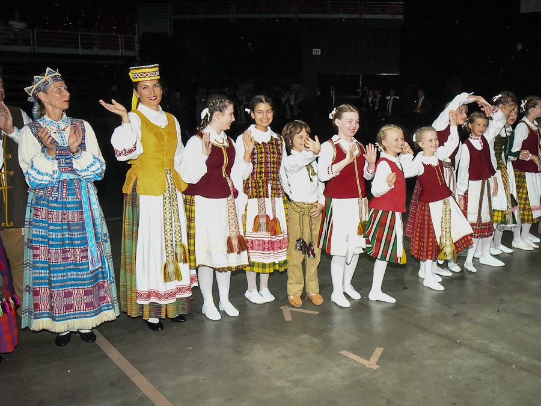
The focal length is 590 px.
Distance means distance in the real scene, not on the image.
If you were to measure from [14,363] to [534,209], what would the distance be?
187 inches

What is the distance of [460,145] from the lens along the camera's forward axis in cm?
549

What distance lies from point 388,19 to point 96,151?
13528 millimetres

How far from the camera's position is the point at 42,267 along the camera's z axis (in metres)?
3.46

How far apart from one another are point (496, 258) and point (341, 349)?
252cm

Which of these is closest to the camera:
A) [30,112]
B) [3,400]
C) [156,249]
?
[3,400]

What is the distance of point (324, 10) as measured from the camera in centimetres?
1620

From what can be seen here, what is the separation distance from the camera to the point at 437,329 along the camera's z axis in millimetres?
3853

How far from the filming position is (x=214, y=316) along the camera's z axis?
160 inches

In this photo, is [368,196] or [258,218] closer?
[258,218]

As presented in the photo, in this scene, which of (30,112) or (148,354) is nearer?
(148,354)

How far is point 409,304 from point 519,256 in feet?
5.99

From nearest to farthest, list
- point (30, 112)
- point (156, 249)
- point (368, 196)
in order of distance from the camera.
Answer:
point (156, 249)
point (368, 196)
point (30, 112)

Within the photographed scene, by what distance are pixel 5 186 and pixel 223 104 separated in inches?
61.5

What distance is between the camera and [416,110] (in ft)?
38.6

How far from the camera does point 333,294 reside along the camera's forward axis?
4376 mm

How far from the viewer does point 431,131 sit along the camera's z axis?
4401 mm

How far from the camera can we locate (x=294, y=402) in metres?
2.95

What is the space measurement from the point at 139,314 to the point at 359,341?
4.94 feet

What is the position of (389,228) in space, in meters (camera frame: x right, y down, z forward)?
(0.85, 0.18, 4.21)

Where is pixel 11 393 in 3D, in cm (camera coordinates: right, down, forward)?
(-133, 98, 310)

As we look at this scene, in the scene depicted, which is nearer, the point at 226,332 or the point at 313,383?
the point at 313,383

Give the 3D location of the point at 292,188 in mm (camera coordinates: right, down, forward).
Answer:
(153, -100, 4123)
